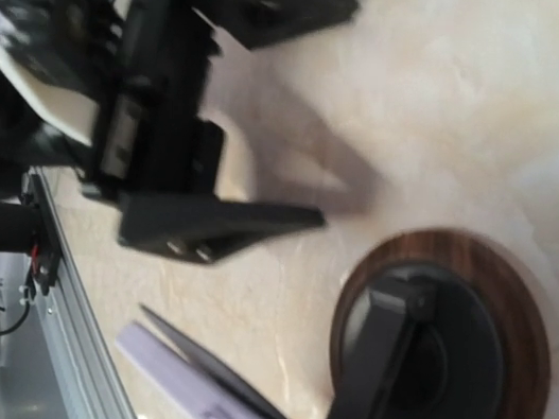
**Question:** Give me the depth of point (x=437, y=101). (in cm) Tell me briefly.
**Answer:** 19.3 cm.

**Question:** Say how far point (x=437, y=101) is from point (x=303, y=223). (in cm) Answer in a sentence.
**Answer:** I get 6.7 cm.

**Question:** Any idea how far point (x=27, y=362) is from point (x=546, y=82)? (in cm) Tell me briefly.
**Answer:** 73.3 cm or so.

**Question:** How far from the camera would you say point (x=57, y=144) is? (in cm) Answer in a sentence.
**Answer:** The depth is 26.2 cm.

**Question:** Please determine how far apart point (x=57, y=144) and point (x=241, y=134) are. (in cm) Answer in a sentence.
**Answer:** My estimate is 9.8 cm.

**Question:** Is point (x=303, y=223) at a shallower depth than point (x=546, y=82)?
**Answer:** No.

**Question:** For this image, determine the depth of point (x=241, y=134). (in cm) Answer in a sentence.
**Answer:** That's 29.9 cm.

